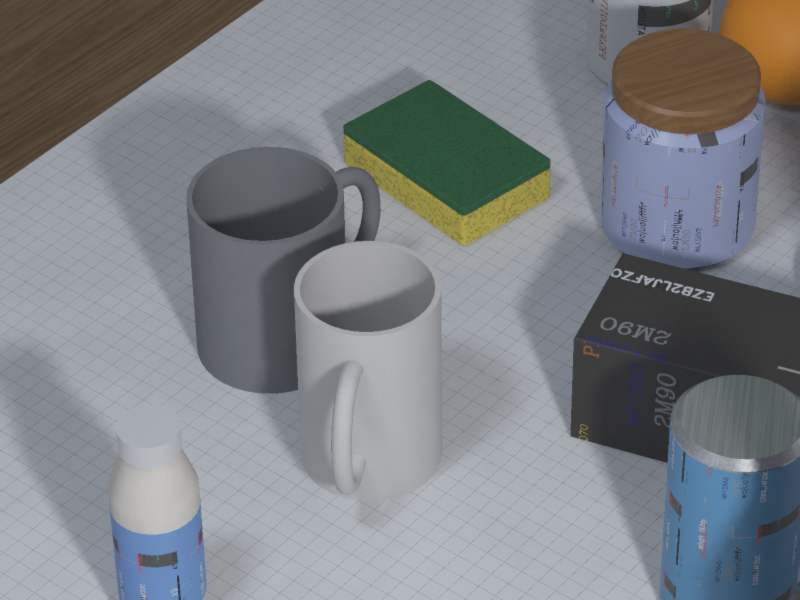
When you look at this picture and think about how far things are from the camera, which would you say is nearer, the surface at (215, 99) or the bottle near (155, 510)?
bottle near (155, 510)

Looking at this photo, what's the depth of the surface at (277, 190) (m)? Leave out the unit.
1.62

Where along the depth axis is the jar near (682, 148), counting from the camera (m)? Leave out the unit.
1.62

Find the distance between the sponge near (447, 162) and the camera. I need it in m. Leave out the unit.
1.71

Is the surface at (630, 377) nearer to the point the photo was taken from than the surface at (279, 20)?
Yes

